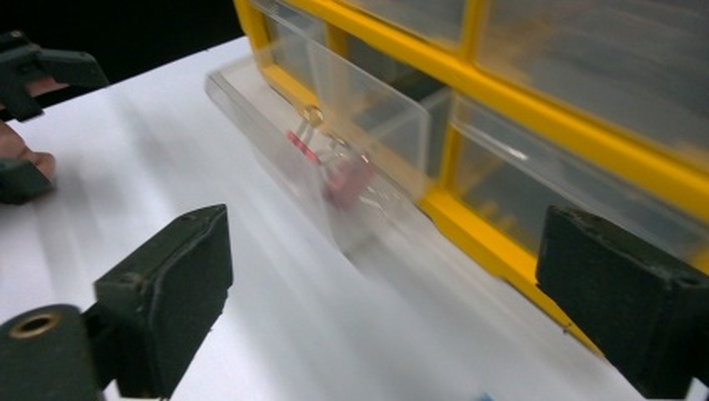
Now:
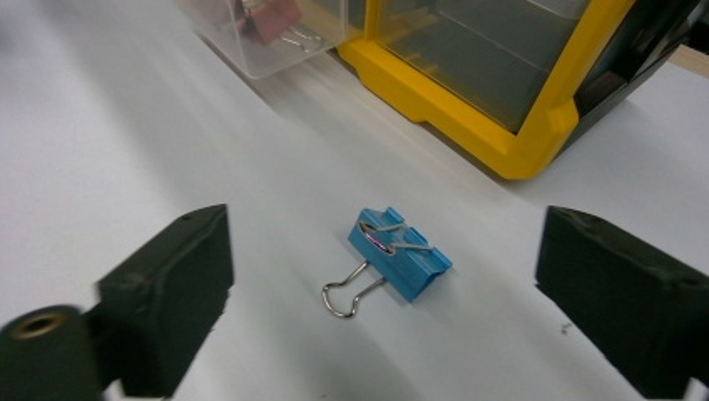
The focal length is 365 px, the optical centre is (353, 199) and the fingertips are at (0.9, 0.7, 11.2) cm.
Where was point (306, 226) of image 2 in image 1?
out of view
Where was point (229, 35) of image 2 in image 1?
[312, 200]
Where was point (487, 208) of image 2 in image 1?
[576, 379]
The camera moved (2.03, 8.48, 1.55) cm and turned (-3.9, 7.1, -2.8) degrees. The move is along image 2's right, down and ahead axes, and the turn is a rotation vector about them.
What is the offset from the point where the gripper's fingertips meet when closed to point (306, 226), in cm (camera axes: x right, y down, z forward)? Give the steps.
Same point in image 1: out of view, so can't triangulate
Depth by eye ≈ 18.1 cm
Right of the camera = (x − centre x) × depth ÷ focal length = (306 − 353) × 18.1 ÷ 365 = -2.3 cm
Down from the camera = (y − centre y) × depth ÷ focal length = (226 − 199) × 18.1 ÷ 365 = 1.3 cm
Offset = (right, down, depth) − fingertips = (-2.3, 1.3, 18.1) − (0.9, 0.7, 11.2) = (-3.2, 0.6, 6.9) cm
Between the fingers? no
